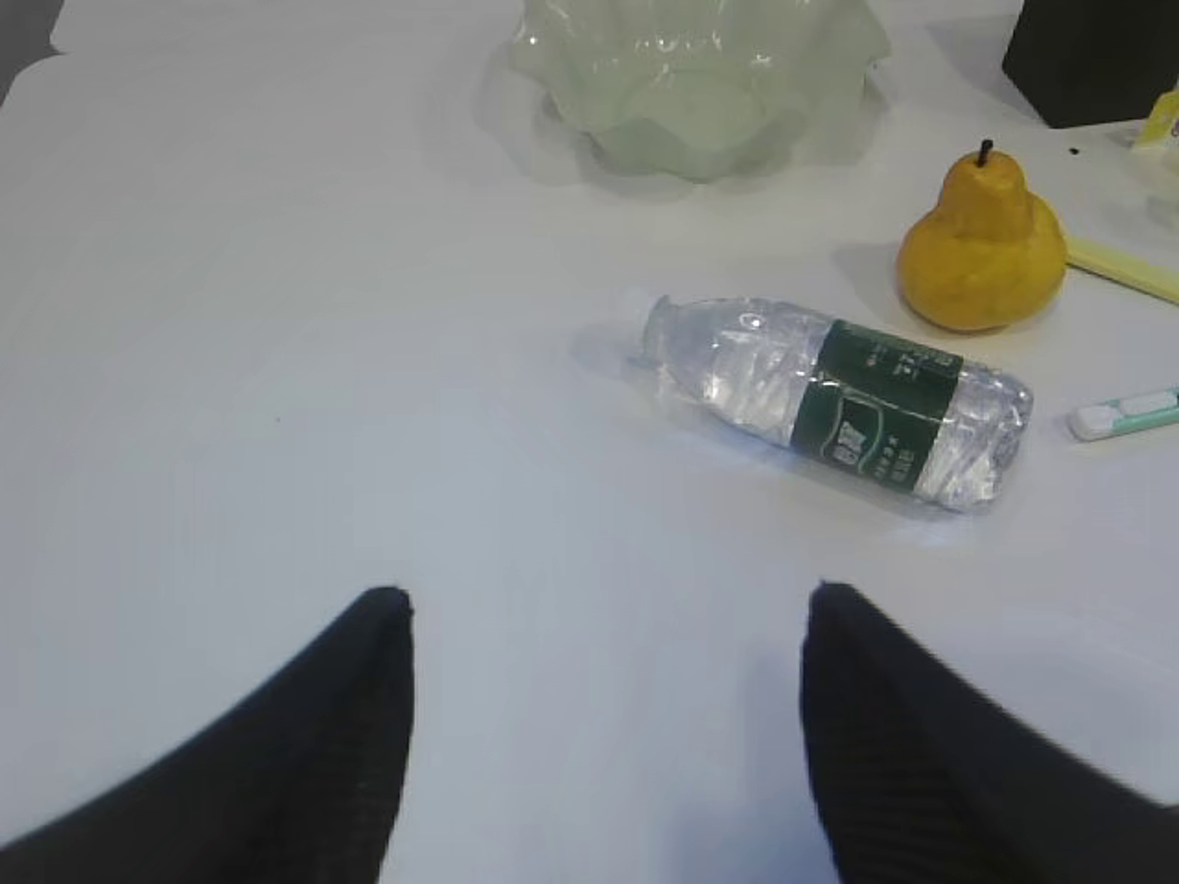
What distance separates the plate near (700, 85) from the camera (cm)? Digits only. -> 59.6
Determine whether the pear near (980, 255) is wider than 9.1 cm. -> no
